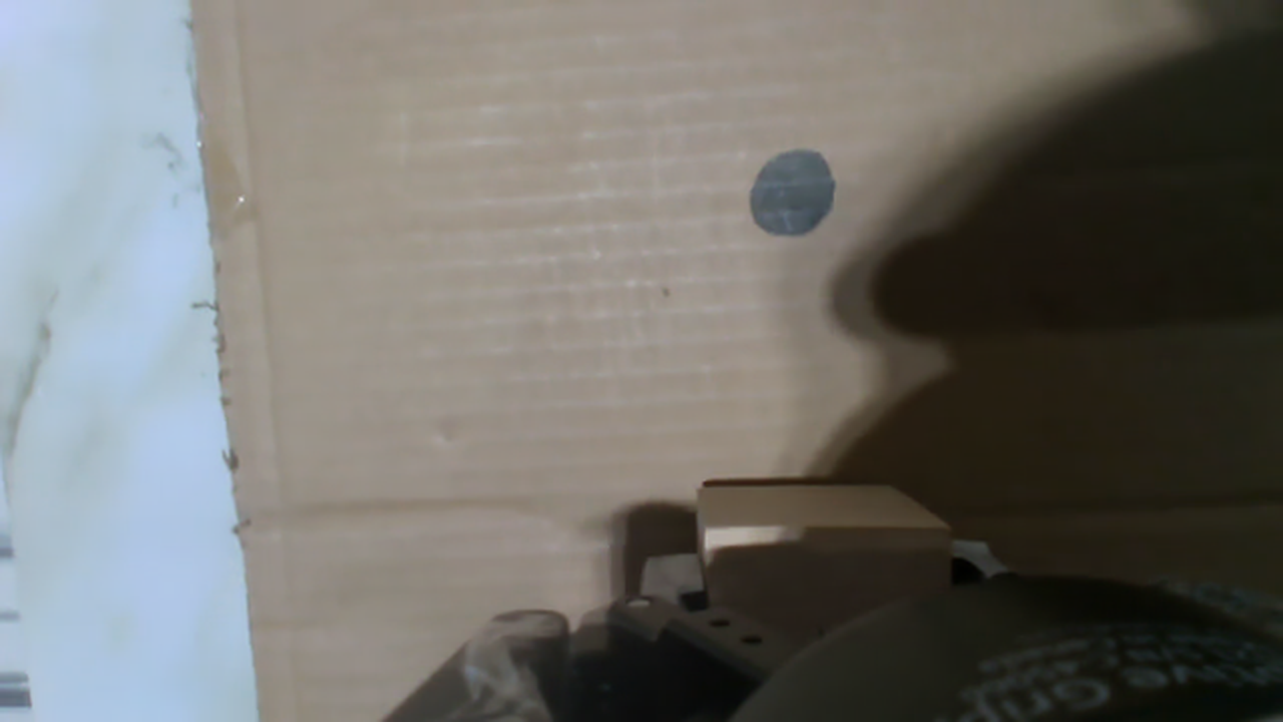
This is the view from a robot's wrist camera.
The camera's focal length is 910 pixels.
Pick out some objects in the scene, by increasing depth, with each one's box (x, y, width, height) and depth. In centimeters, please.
- dark gray round disc: [750, 150, 86, 87]; 23.6 cm
- brown cardboard sheet: [194, 0, 1089, 722]; 24.4 cm

